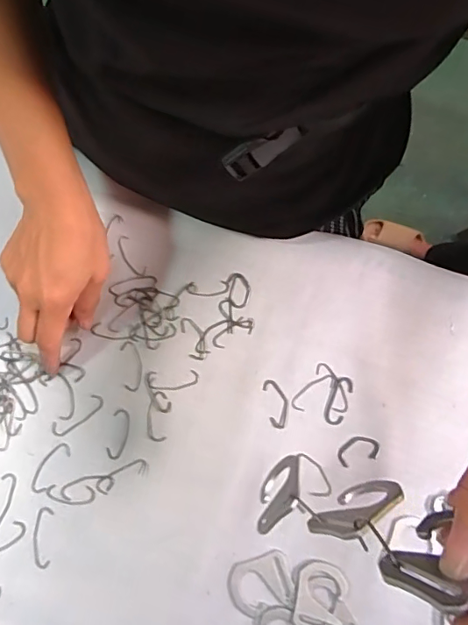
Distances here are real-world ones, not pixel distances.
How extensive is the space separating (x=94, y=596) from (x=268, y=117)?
354mm

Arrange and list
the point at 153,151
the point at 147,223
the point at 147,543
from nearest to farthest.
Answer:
the point at 153,151, the point at 147,543, the point at 147,223

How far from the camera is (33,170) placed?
31.4 cm

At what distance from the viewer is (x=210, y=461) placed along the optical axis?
405 mm

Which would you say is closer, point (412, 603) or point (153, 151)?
point (153, 151)

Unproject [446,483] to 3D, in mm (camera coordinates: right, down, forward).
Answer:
(155, 123, 404)

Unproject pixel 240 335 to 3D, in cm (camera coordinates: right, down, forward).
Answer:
(0.5, 1.7, 42.5)

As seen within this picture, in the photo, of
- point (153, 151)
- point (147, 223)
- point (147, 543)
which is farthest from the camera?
point (147, 223)

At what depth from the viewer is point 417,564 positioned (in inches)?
7.59

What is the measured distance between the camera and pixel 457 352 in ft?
1.41

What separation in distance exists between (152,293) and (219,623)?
0.25 m

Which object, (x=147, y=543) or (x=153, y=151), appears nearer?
(x=153, y=151)

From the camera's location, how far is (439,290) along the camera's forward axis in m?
0.44

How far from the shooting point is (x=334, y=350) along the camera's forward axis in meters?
0.43

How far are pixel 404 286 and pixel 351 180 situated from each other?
11.1 centimetres

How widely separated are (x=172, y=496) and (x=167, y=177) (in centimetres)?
24.3

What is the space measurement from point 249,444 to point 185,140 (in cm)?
23.9

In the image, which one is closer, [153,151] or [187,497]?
[153,151]

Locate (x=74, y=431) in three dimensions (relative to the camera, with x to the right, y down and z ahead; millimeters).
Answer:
(-127, 93, 402)

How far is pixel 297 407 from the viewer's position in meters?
0.42

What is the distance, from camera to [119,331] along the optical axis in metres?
0.42

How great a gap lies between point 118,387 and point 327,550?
0.647 ft

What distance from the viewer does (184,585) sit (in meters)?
0.39
